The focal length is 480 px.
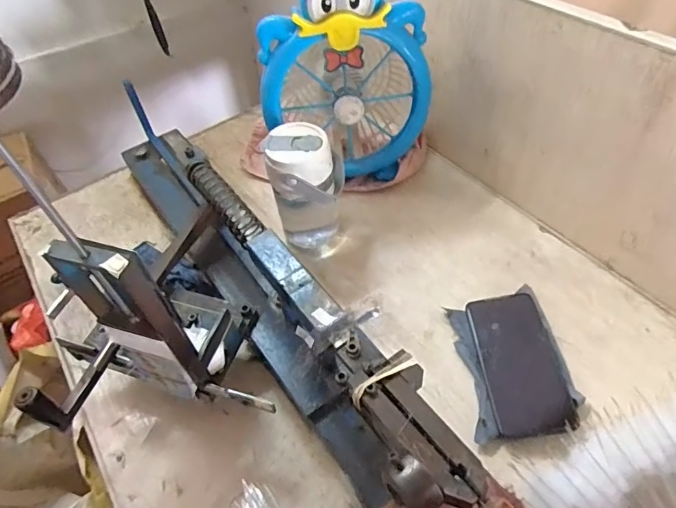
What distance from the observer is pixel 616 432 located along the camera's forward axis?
0.442 metres

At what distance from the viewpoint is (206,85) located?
1.202 m

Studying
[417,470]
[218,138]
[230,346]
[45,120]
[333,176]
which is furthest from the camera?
[45,120]

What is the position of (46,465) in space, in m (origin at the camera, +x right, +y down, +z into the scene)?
(-0.387, 0.280, 0.633)

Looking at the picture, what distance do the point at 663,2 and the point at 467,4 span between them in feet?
7.147

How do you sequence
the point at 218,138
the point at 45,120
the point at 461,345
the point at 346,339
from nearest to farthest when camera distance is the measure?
1. the point at 346,339
2. the point at 461,345
3. the point at 218,138
4. the point at 45,120

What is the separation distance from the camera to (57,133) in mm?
1071

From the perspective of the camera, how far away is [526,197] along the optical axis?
665mm

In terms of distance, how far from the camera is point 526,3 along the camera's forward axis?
534 mm

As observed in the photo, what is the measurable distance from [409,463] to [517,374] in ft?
0.785

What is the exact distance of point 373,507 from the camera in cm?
41.4

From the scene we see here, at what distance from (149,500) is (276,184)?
36.8cm

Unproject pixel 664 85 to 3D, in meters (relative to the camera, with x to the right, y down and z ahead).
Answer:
(0.309, -0.160, 0.453)

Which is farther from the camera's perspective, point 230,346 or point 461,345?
point 461,345

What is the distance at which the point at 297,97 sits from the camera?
0.749 metres

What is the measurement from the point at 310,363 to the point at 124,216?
434 millimetres

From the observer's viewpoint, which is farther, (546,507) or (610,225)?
(610,225)

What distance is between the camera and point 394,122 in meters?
0.755

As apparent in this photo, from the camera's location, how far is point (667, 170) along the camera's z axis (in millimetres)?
493

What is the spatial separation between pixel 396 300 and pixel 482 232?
0.171 metres

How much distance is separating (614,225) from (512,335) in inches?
7.39

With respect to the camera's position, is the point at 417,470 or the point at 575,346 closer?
the point at 417,470

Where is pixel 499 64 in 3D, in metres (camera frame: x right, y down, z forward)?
(0.203, -0.238, 0.601)
